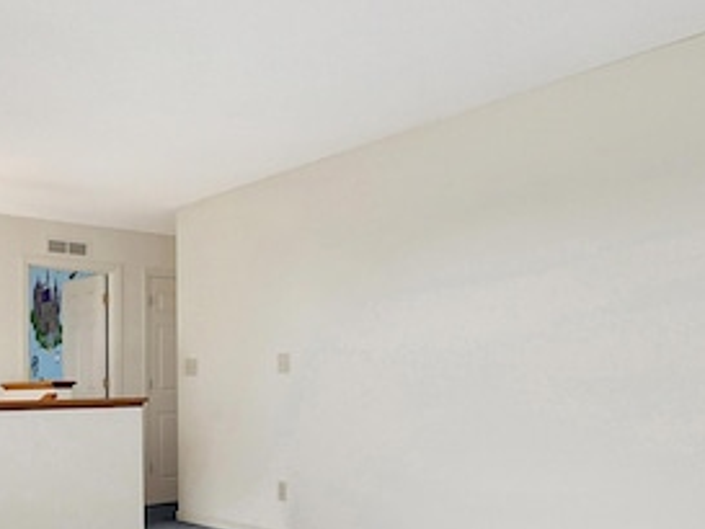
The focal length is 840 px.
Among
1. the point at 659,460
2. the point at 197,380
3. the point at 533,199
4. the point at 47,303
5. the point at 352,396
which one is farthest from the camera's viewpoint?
the point at 47,303

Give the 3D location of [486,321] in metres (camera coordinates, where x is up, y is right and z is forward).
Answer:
(-0.30, 0.68, 4.32)

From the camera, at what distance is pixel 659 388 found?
11.8 feet

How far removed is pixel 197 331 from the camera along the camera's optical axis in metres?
6.29

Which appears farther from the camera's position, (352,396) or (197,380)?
(197,380)

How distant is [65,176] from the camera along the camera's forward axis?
18.3 feet

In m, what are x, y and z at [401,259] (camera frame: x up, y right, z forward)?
(0.01, 0.27, 4.82)

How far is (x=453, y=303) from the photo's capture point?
177 inches

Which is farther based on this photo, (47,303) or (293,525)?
(47,303)

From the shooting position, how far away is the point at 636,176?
382 centimetres

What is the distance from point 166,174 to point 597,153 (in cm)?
284

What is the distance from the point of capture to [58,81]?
3.94 meters

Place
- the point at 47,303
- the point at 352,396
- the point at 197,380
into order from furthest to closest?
the point at 47,303 → the point at 197,380 → the point at 352,396

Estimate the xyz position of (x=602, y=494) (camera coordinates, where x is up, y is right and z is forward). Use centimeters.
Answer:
(-103, 112, 372)

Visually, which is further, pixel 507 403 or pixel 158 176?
pixel 158 176

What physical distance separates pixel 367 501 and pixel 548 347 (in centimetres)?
152

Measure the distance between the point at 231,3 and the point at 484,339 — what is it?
205 centimetres

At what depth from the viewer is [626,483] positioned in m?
3.64

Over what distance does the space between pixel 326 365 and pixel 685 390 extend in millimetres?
2295

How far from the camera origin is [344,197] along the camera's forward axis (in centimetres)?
524

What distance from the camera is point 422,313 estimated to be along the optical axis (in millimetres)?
4660

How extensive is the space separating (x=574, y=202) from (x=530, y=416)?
1026 mm

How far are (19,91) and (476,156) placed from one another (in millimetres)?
2285
